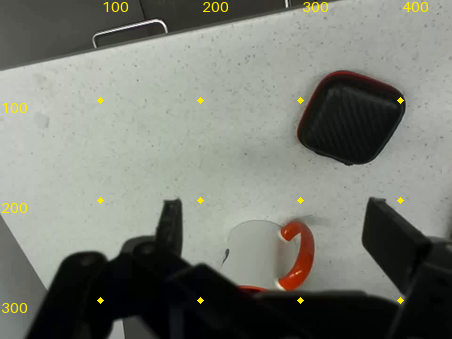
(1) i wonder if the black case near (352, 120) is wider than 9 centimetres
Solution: no
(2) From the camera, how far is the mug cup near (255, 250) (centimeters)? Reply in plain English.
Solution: Estimated at 35.6 centimetres.
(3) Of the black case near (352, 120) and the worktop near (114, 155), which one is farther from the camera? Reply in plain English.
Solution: I'd go with the worktop.
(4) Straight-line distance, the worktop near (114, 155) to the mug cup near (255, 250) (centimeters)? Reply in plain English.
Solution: The distance is about 19.0 centimetres.
